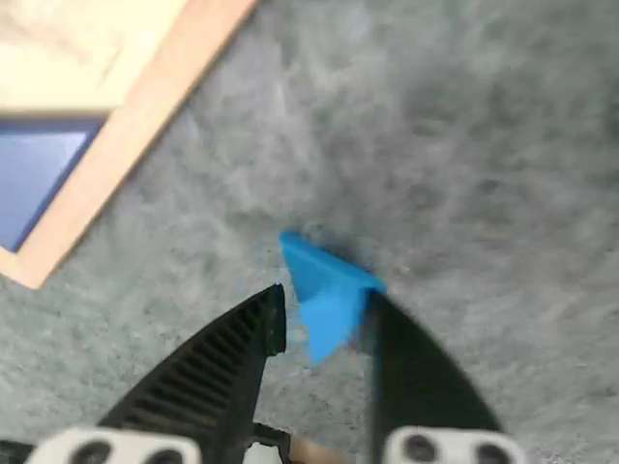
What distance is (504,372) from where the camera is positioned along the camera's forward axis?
0.15m

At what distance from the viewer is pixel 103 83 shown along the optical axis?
101 millimetres

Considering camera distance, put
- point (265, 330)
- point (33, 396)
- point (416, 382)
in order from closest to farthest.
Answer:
point (416, 382) → point (265, 330) → point (33, 396)

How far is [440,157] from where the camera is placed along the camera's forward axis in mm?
110

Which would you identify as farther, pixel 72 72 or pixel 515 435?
pixel 515 435

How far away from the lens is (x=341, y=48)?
98mm

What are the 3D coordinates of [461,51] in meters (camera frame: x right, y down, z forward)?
(0.032, -0.040, 0.098)

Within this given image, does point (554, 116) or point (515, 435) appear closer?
point (554, 116)

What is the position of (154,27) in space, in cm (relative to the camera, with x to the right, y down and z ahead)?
(-3.6, -4.4, 9.4)

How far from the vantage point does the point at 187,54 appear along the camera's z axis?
0.09 m

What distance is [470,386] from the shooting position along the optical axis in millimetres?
90

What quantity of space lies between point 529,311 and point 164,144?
0.12 metres

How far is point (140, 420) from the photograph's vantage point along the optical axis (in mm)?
79

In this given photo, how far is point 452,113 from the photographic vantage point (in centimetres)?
10.5

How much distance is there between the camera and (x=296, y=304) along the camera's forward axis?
136 millimetres

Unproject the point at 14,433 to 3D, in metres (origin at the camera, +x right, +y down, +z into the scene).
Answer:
(-0.124, 0.082, 0.176)

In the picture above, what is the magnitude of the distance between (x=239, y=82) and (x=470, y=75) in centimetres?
5.3

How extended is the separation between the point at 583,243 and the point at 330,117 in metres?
0.08

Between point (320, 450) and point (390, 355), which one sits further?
point (320, 450)

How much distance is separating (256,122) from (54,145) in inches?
1.85

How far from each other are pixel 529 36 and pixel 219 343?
0.10m

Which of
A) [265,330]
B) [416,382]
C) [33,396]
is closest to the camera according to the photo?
[416,382]

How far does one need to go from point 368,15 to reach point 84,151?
2.81 inches
